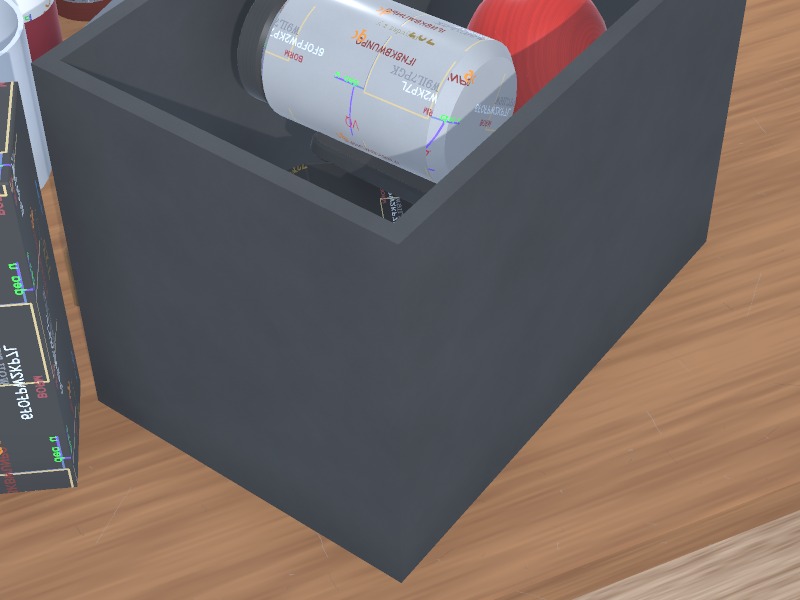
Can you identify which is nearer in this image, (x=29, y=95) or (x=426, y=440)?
(x=426, y=440)

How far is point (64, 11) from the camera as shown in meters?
1.124

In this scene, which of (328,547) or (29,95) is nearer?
(328,547)

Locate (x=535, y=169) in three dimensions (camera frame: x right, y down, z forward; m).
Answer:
(0.059, -0.057, 0.715)

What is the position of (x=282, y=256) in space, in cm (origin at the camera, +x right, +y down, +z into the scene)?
(-4.9, -1.8, 69.0)

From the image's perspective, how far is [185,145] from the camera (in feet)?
2.252

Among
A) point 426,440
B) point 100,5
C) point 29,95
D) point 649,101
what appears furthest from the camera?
point 100,5

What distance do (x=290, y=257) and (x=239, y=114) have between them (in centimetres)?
19.0

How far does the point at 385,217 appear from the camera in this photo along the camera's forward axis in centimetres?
80.0

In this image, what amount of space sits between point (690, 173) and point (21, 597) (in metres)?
0.410

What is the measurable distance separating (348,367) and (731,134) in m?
0.419

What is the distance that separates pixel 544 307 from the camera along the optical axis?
793 mm

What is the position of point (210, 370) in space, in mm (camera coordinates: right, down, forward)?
(-90, 33, 784)

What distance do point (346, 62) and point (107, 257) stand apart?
147 millimetres

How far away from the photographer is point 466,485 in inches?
31.80

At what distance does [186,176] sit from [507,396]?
20.2 cm

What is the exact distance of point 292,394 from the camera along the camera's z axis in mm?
751

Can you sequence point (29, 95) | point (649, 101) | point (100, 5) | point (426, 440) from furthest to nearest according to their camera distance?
point (100, 5) > point (29, 95) > point (649, 101) > point (426, 440)

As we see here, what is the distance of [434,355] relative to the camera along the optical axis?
2.329 feet

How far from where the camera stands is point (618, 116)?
2.521 feet

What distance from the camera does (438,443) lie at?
2.478ft

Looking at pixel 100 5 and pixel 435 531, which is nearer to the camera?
pixel 435 531

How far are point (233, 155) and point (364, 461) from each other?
0.520 feet
